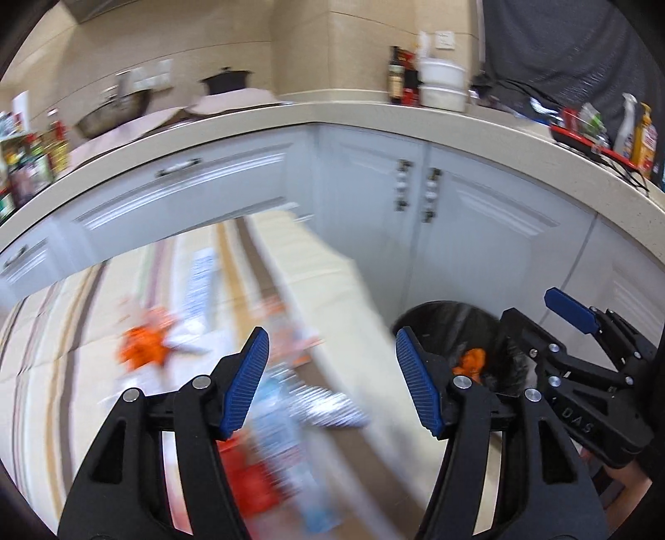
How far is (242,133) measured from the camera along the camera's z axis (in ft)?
1.901

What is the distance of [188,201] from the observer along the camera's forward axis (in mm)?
588

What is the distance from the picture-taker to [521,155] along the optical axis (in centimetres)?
27.3

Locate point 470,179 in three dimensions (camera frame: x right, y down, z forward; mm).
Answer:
(245, -160, 395)

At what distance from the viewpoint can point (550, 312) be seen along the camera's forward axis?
1.097 feet

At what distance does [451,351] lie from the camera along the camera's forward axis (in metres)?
0.478

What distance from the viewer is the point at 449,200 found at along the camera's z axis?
17.83 inches

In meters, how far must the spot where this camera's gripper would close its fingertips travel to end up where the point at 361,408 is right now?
0.084

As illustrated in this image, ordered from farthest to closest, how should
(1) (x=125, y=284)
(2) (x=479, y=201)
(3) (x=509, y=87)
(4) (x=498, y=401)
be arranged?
1. (3) (x=509, y=87)
2. (2) (x=479, y=201)
3. (1) (x=125, y=284)
4. (4) (x=498, y=401)

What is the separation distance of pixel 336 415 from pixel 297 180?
731mm

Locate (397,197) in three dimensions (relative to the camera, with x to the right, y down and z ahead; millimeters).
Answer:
(139, -152, 527)

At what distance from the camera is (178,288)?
0.281 m

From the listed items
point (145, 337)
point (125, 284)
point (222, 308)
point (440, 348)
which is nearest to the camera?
point (145, 337)

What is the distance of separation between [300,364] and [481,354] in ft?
1.311

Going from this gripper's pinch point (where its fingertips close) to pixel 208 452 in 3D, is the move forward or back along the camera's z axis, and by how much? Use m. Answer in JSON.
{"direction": "back", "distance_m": 0.084}

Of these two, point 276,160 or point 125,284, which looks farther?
point 276,160

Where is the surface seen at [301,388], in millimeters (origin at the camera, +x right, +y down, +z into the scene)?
(-23, 88, 173)

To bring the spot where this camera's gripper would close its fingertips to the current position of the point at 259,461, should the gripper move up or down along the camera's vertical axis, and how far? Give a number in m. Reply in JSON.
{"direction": "down", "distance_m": 0.083}

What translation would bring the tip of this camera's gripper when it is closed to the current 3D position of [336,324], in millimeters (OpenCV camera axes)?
(3, 18, 109)

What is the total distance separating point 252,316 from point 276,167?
58.0cm

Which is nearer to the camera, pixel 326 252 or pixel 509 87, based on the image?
pixel 326 252

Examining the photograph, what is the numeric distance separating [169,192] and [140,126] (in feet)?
0.731

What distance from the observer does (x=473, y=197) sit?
40.6 cm

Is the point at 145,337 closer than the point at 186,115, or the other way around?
the point at 145,337

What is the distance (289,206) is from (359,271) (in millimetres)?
311

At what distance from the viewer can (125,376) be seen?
15.2 cm

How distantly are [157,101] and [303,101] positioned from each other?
0.650m
